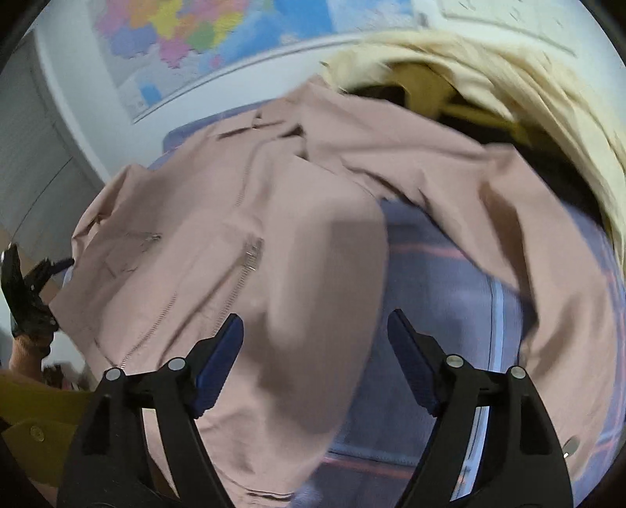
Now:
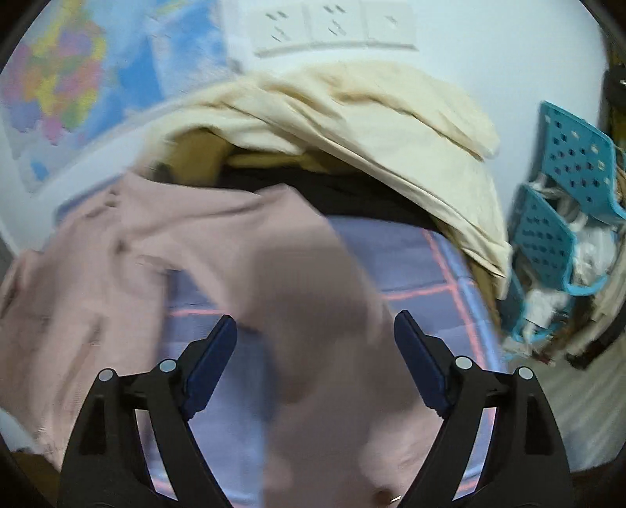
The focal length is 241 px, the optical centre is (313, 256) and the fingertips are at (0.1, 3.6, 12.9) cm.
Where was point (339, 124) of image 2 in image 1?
[567, 112]
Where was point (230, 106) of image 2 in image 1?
[441, 55]
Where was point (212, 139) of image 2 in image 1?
[437, 78]
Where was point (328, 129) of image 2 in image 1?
[560, 113]
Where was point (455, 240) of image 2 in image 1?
[611, 238]
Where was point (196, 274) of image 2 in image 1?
[438, 206]
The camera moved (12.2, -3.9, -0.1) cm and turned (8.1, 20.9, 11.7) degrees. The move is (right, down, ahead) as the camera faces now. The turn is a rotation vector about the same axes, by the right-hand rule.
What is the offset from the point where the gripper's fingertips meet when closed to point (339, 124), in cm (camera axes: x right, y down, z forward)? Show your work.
Match in image 1: (567, 112)
Lens distortion: too large to triangulate
Depth ≈ 17.5 cm
Right of the camera ≈ 2.1 cm
Down from the camera ≈ -10.7 cm
From the fingertips = (right, down, depth) − fingertips = (2.1, -10.7, 17.5) − (0.1, 3.6, 12.9) = (2.0, -14.3, 4.6) cm
Between the fingers? no
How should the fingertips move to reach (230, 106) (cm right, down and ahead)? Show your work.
Match in image 1: (441, 55)
Lens distortion: too large to triangulate
Depth ≈ 20.4 cm
Right of the camera ≈ -8.6 cm
Down from the camera ≈ -15.5 cm
From the fingertips = (right, down, depth) − fingertips = (-8.6, -15.5, 20.4) − (0.1, 3.6, 12.9) = (-8.7, -19.1, 7.5) cm
Between the fingers? no
